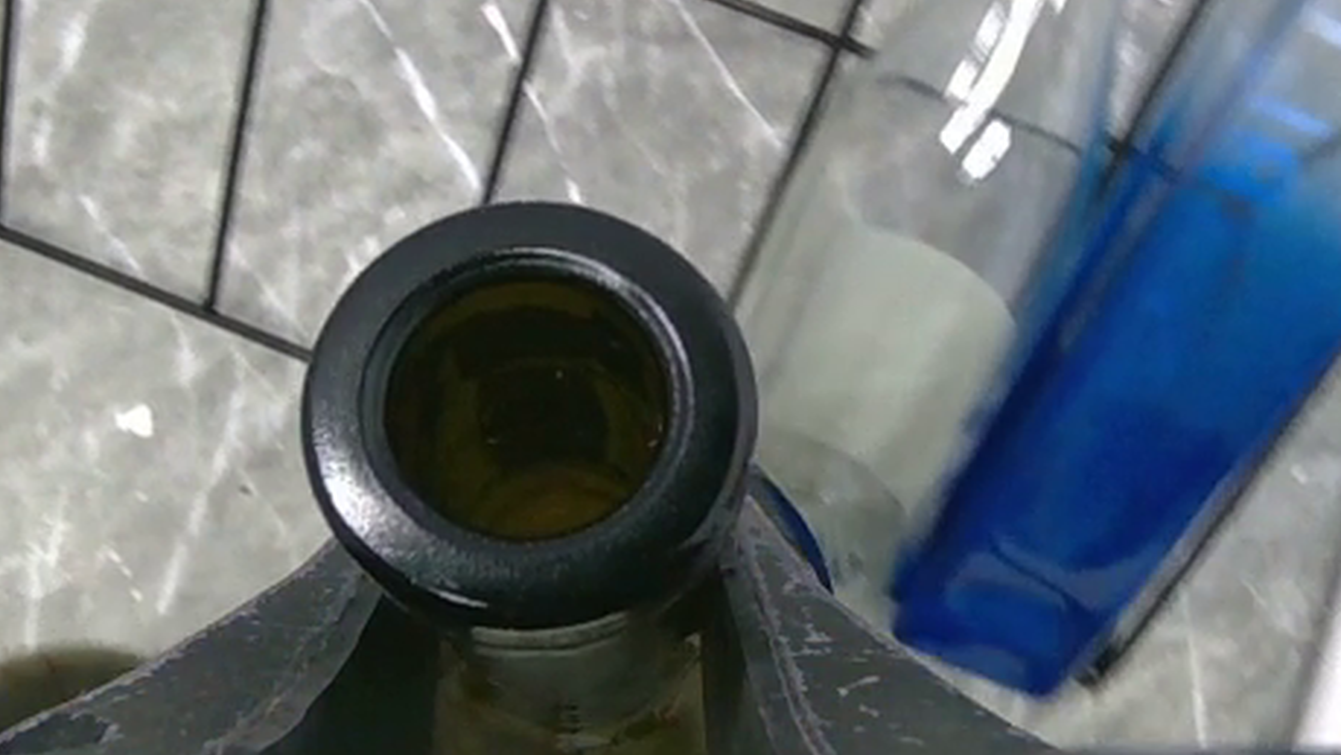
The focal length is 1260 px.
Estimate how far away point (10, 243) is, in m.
0.467
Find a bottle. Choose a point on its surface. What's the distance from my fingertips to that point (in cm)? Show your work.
Where the fingertips would meet: pixel (583, 508), depth ≈ 14.9 cm
Bottle: pixel (960, 132), depth ≈ 33.1 cm
Forward = object depth − fingertip depth = 33.1 − 14.9 = 18.2 cm
Right of the fingertips ≈ 9.2 cm
Down from the fingertips ≈ -7.7 cm
Total distance = √(forward² + right² + down²) = √(18.2² + 9.2² + (-7.7)²) = 21.8 cm
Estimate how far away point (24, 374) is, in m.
0.455
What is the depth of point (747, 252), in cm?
48.0
